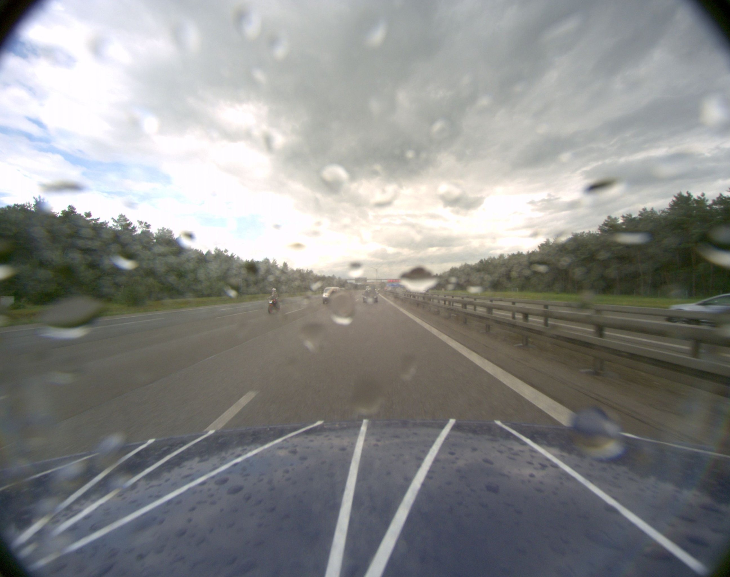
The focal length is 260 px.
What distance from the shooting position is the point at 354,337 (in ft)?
28.9

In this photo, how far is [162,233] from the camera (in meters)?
56.2

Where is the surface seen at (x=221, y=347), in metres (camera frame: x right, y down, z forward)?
(-4.37, 1.69, 7.74)

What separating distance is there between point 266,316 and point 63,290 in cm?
2872

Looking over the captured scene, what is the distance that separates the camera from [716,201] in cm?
3461

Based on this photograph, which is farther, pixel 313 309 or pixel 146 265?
pixel 146 265

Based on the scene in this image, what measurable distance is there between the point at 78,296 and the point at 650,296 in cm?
7866

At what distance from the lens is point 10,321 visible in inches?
684

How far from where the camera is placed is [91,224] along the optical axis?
39.8m

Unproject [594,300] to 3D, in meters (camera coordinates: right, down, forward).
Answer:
(36.65, 1.40, 41.23)

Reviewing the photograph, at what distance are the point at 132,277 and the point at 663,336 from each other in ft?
160

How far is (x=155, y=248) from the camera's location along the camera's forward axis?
165 feet

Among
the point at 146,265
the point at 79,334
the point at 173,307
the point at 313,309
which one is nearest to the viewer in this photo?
the point at 79,334

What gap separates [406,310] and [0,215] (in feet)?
173

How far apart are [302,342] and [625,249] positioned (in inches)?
2775

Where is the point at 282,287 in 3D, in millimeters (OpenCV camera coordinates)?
(-25374, -1058, 77047)

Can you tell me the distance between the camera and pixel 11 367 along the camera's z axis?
6194 mm

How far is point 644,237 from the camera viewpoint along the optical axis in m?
43.8

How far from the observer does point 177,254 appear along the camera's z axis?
5105 cm

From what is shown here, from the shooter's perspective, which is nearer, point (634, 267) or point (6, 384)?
point (6, 384)

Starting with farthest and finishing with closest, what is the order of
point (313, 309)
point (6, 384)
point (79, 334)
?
point (313, 309) > point (79, 334) > point (6, 384)

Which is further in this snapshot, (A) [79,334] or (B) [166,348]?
(A) [79,334]

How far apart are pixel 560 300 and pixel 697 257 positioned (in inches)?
1063
